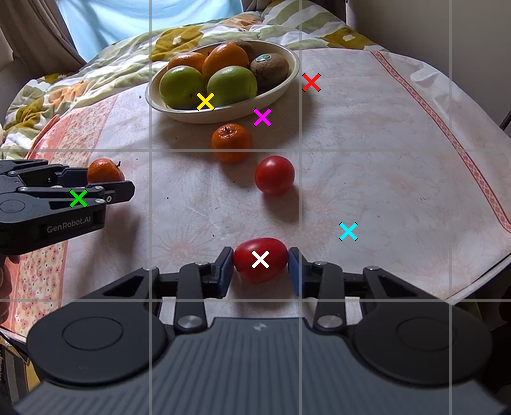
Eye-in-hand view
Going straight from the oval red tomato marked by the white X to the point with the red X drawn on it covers 0.257 m.
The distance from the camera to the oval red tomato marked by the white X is 0.130 m.
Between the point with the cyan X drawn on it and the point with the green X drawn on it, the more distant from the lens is the point with the cyan X drawn on it.
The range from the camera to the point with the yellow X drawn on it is 0.272 m.
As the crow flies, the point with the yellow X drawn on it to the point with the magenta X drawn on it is 0.077 m.
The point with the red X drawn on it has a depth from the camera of 0.289 m.
